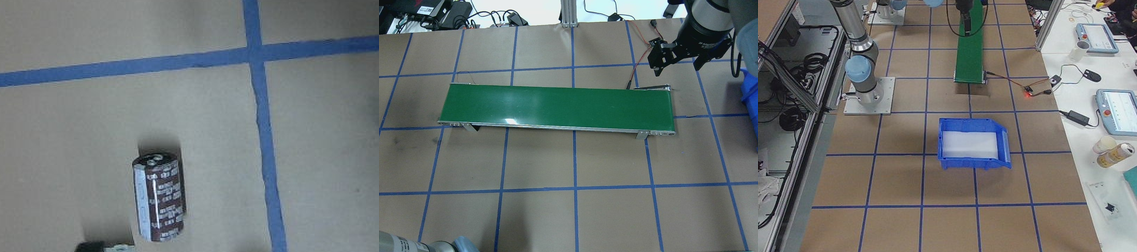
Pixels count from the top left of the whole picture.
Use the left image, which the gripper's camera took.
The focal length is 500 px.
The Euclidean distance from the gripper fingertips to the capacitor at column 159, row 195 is 6.4 in.
